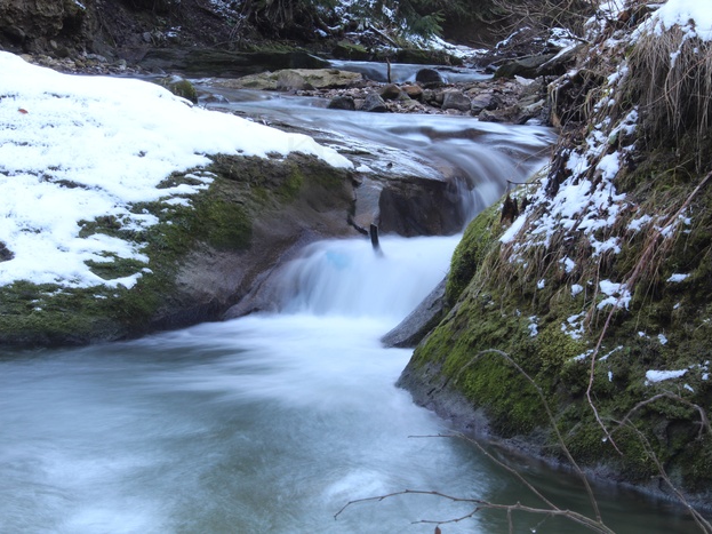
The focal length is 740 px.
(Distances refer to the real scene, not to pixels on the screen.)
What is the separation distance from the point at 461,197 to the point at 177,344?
4.38 metres

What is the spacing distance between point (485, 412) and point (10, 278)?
3.92 meters

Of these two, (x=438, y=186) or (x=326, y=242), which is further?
(x=438, y=186)

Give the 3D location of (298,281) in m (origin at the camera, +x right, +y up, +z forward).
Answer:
(-0.55, -0.14, 7.15)

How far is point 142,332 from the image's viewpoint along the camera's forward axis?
6.06 m

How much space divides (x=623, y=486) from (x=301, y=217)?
4.99 m

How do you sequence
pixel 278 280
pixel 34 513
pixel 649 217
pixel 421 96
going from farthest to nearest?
pixel 421 96
pixel 278 280
pixel 649 217
pixel 34 513

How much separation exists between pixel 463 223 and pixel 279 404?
4792 millimetres

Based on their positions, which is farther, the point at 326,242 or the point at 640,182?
the point at 326,242

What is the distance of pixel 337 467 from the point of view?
3.59m

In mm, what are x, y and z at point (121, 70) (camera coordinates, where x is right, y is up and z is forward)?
(-5576, 4678, 17544)

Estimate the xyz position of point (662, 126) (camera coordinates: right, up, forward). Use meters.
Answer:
(1.55, 0.71, 3.78)

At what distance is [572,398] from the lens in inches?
135

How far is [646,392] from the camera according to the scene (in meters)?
3.16

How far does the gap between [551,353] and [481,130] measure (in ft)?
28.4

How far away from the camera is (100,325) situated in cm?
582

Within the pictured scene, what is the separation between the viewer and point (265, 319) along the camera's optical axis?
6.72m

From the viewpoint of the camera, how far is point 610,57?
4524 mm

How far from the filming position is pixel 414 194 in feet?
28.3

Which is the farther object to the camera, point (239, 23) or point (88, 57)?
point (239, 23)

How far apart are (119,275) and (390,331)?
228 cm

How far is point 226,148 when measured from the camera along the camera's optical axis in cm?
743

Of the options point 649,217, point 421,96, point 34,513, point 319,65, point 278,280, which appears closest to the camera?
point 34,513
